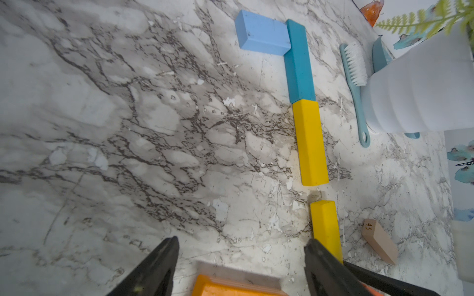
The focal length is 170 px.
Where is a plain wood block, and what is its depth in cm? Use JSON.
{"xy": [379, 241], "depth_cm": 23.0}
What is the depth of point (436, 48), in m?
0.20
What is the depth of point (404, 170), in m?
0.34
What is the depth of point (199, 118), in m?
0.14
